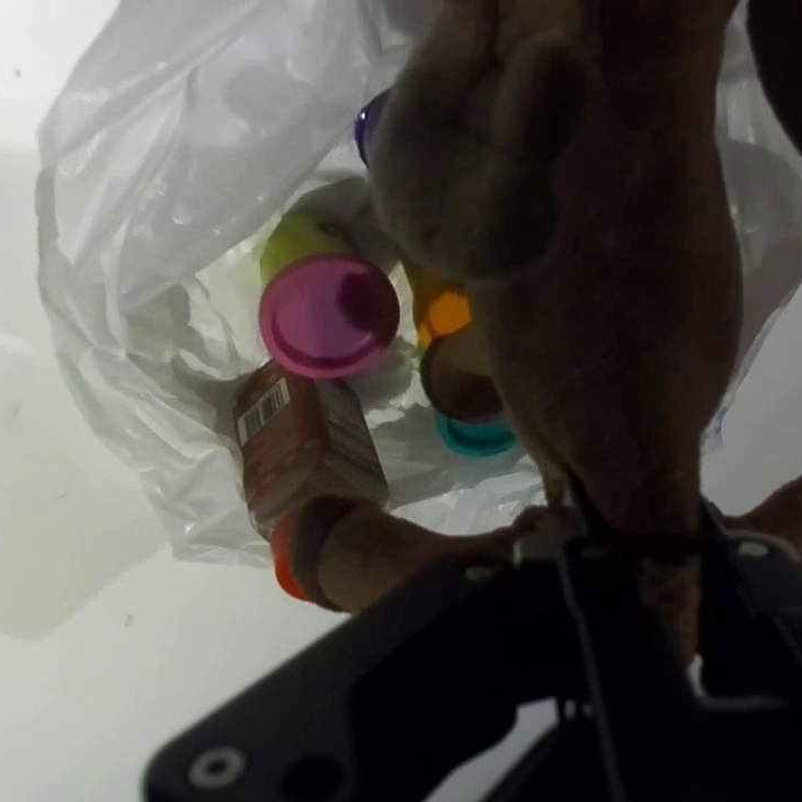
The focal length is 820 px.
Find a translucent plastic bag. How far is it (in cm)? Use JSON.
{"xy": [196, 129], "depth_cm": 26.0}
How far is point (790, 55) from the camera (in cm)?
13.2
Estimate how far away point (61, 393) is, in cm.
34.0
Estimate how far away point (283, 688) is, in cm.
9.6
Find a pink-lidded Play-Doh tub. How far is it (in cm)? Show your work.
Pixel: (330, 313)
Opposite edges: (327, 378), (331, 222)
Apparent size = sqrt((331 - 327)^2 + (378 - 222)^2) = 156 px
True size: about 6.0 cm
Distance = focal length * true size / apparent size = 820 * 6.0 / 156 = 31.5 cm
